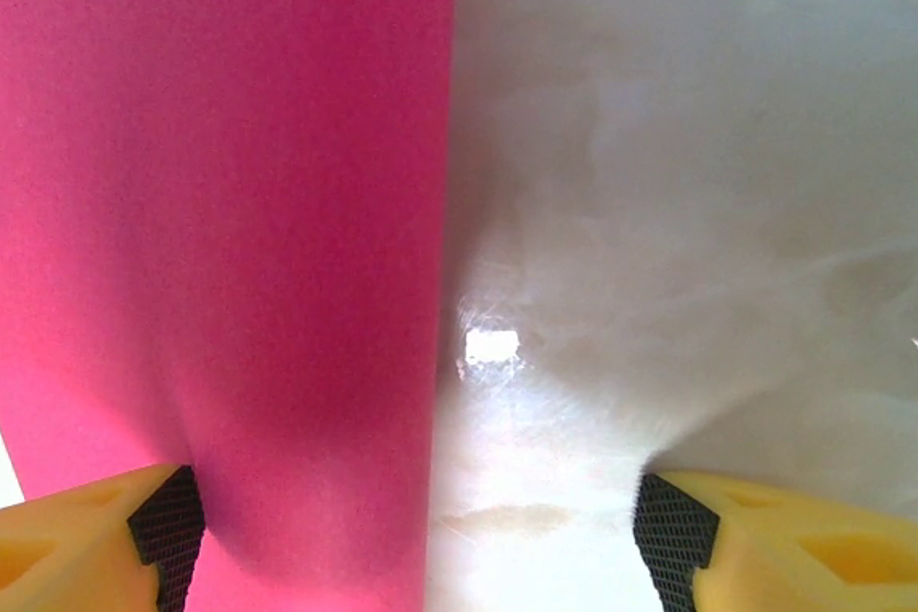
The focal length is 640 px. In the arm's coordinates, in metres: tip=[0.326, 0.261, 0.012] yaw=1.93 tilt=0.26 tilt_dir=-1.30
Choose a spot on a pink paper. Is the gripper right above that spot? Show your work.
Pink paper: at (177, 68)
Spot straight below the gripper: (427, 494)
Gap right in the image ≈ -0.027 m
Gap up in the image ≈ 0.061 m
Image right, in the arm's axes = (cos(yaw), sin(yaw)) = (cos(1.93), sin(1.93)) = (-0.352, 0.936)
Image up, in the arm's axes = (-sin(yaw), cos(yaw)) = (-0.936, -0.352)
Move = gap right × image right + gap up × image up = -0.027 × (-0.352, 0.936) + 0.061 × (-0.936, -0.352) = (-0.048, -0.047) m
New position = tip + move = (0.326, 0.261) + (-0.048, -0.047) = (0.278, 0.214) m
Length of the move = √((-0.048)² + (-0.047)²) = 0.067 m
Lined up (within 0.02 m)? 0.067 ≥ 0.02, so no
